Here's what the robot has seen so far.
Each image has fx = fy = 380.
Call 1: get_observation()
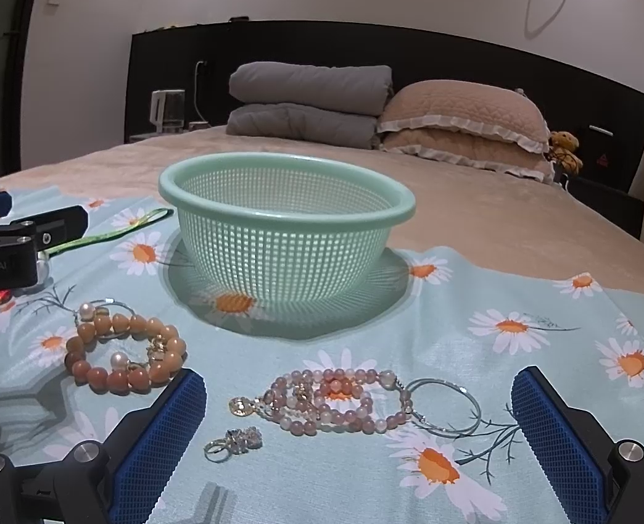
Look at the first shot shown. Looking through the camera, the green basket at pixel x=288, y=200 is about 40.3 centimetres away.
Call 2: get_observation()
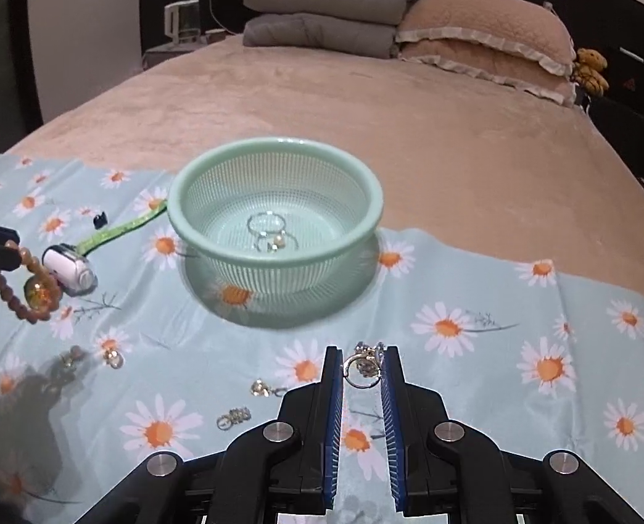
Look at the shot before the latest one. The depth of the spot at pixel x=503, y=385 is 19.9 centimetres.
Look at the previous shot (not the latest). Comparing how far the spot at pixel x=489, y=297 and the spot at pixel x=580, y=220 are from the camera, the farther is the spot at pixel x=580, y=220.
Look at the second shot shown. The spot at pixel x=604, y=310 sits 33.6 centimetres from the camera.
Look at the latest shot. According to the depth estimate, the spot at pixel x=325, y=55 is 118.0 centimetres from the camera.
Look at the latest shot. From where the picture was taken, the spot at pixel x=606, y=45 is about 112.8 centimetres away.
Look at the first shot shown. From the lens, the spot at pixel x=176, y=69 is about 188.2 centimetres away.
